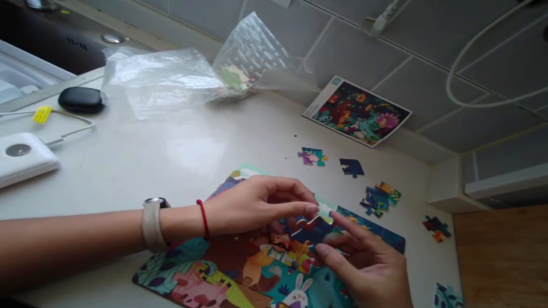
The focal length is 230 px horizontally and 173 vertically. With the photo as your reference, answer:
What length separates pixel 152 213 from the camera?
0.219 metres

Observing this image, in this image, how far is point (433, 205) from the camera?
18.03 inches

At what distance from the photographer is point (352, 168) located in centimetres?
45.1

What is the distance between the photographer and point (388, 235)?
0.381m

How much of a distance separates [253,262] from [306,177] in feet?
0.609

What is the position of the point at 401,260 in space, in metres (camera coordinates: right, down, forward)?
(0.134, 0.149, 0.250)

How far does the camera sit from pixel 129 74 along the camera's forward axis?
317 millimetres

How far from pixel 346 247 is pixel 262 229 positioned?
0.111 meters

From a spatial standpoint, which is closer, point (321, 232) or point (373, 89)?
point (321, 232)

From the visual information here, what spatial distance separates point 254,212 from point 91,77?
0.400 meters

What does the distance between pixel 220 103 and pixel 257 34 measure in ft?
0.569

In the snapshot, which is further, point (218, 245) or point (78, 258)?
point (218, 245)

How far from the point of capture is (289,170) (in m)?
0.399

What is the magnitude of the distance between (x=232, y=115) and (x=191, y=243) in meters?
0.286

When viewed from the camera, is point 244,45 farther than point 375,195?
No

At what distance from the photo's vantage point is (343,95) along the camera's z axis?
45.4 centimetres

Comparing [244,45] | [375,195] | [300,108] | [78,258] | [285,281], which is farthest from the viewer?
[300,108]

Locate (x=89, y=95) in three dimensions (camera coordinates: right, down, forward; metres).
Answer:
(-0.277, -0.117, 0.342)

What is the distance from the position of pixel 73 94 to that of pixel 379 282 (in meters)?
0.496

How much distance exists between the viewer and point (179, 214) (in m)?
0.227

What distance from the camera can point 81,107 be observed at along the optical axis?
33.6cm

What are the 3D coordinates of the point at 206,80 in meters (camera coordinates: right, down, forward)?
(-0.104, -0.149, 0.350)

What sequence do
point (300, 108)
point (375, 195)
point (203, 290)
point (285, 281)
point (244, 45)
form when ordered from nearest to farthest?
point (203, 290), point (285, 281), point (244, 45), point (375, 195), point (300, 108)
